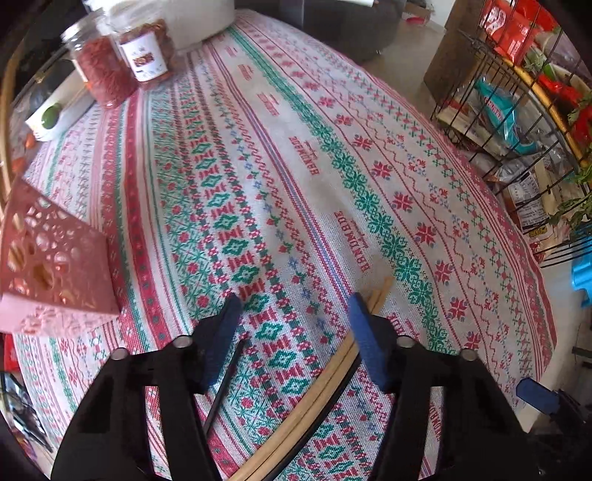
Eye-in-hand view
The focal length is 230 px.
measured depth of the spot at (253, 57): 0.205 meters.
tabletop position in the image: (333, 155)
